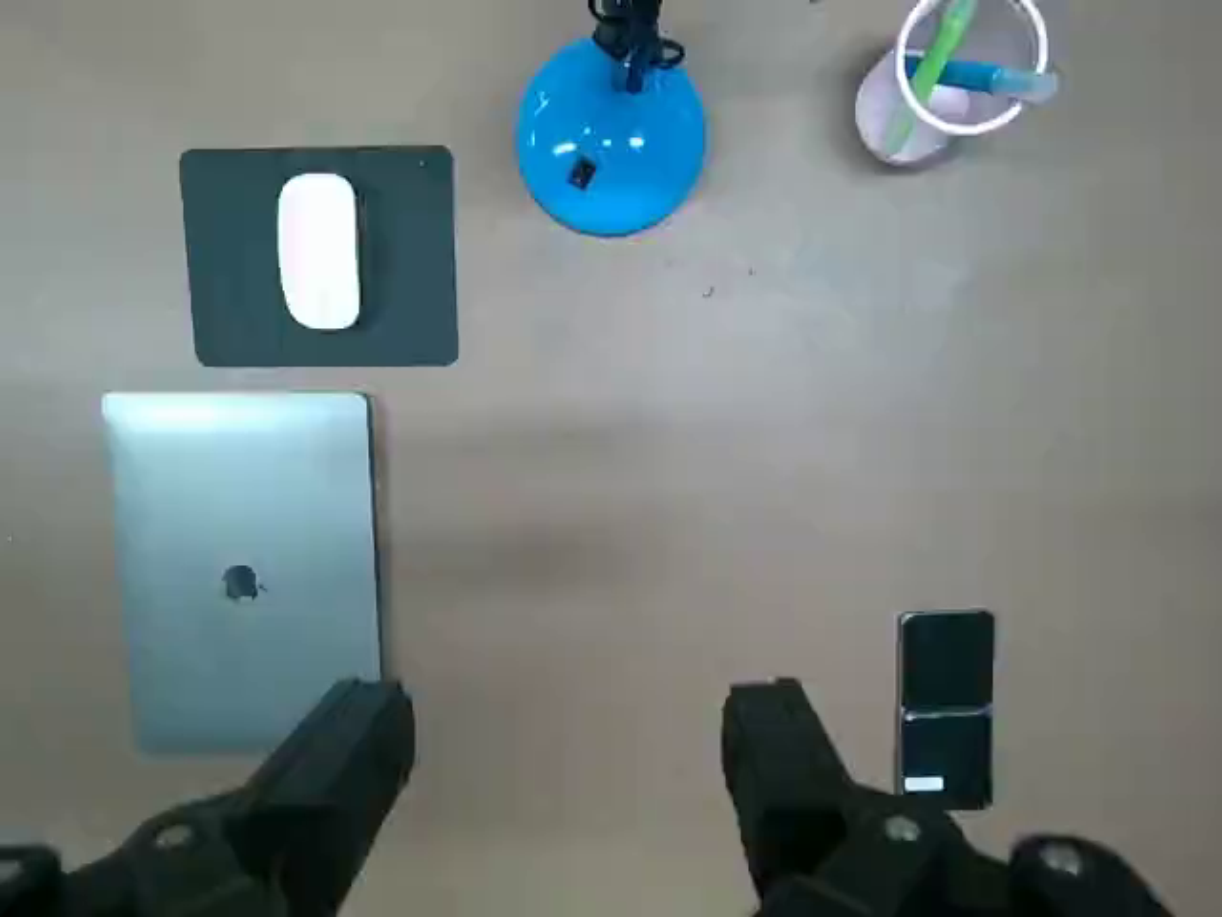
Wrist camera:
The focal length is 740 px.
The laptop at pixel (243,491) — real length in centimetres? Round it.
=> 30 centimeters
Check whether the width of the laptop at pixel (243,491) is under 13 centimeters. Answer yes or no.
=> no
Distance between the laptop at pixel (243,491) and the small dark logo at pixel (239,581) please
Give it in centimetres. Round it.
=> 7 centimeters
